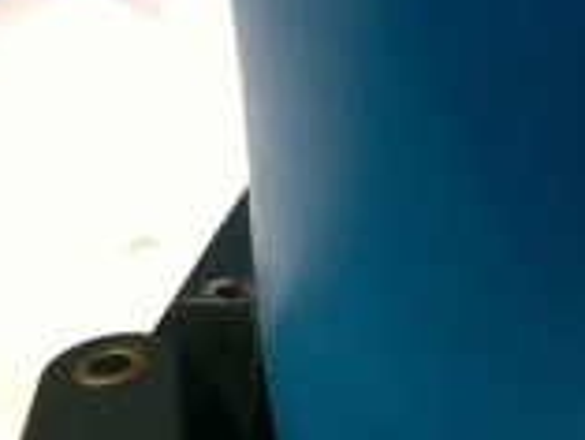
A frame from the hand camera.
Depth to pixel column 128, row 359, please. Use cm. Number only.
8.0
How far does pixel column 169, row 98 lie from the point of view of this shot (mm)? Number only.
290
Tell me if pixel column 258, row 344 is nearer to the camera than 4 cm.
no
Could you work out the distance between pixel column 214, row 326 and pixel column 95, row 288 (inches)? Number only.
5.5
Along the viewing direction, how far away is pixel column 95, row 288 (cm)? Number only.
22.2
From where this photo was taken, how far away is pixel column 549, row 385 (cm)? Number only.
5.5
